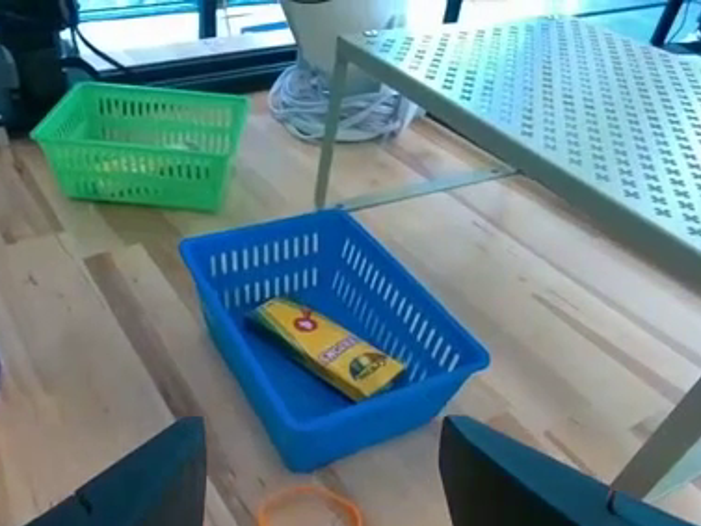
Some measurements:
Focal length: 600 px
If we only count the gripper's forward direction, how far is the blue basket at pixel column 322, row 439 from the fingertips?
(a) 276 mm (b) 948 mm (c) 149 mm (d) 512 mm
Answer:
(c) 149 mm
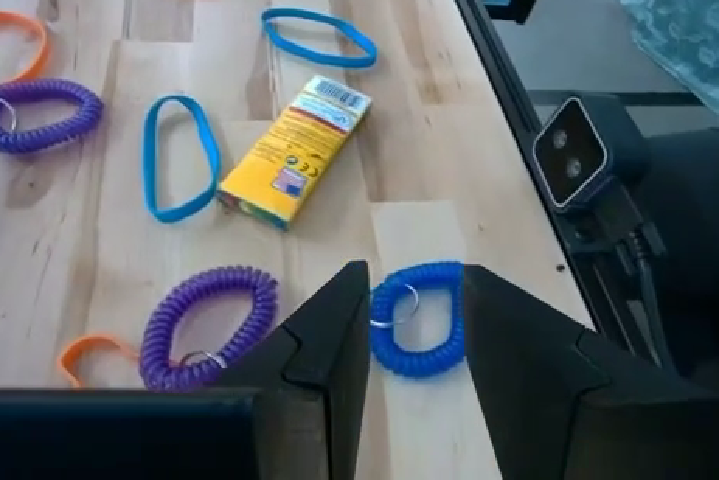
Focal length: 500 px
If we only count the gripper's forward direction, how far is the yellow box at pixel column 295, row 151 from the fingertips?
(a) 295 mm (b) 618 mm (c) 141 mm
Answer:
(c) 141 mm
